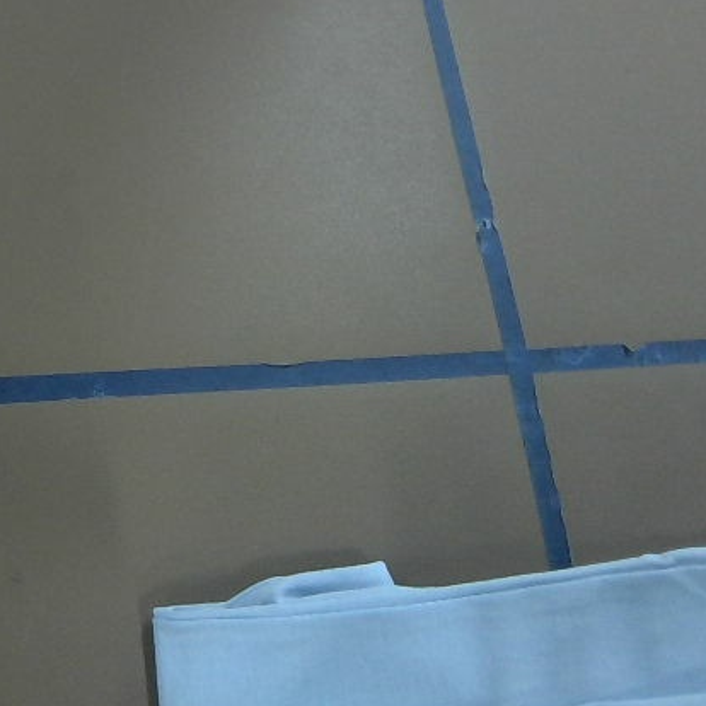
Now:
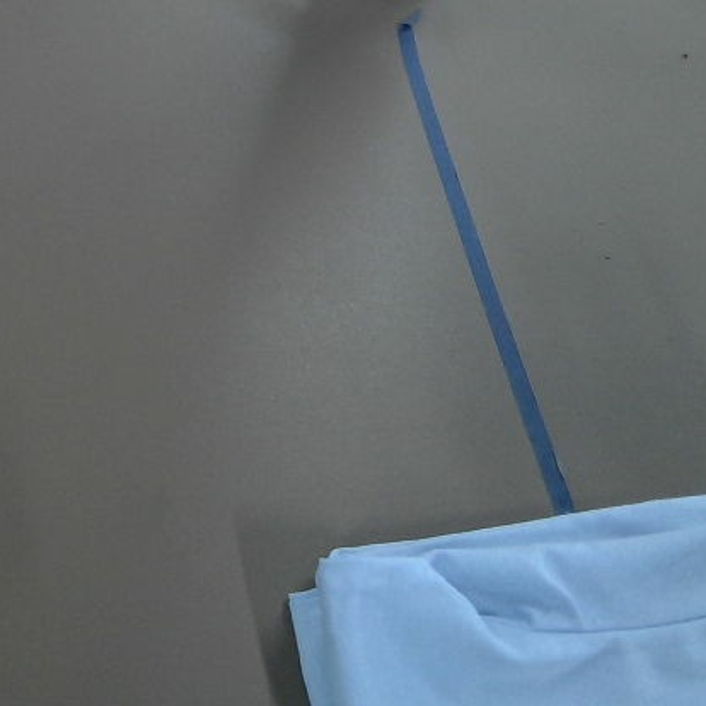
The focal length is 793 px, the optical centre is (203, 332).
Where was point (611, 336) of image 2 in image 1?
[562, 60]
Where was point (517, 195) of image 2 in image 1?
out of view
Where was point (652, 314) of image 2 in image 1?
[612, 43]
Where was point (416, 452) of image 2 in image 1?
[333, 150]
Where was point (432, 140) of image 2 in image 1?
out of view
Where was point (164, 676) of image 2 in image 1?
[49, 323]
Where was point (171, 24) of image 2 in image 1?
out of view
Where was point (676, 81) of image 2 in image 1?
out of view
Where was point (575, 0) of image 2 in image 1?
out of view
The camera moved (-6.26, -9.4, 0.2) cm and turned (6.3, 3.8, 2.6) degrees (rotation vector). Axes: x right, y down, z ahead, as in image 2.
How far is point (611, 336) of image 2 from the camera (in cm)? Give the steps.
Match in image 1: (562, 60)
Lens distortion: small
With the camera's turn undone = (562, 60) rotated by (-6.3, -3.8, -2.6) degrees = (480, 146)
Disparity in y = 146 - 336 = -190 px
Pixels from centre = 146 - 332 = -186 px
Depth = (focal length · move down - pixels from centre · move ahead) / disparity = (793 · (-9.4) - (-186) · 0.2) / (-190) = (-7454.2 - (-37.2)) / (-190) = -7417 / (-190) = 39.0 cm
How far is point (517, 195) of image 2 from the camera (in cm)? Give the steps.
Match in image 1: out of view, so can't triangulate
Depth ≈ 41.8 cm
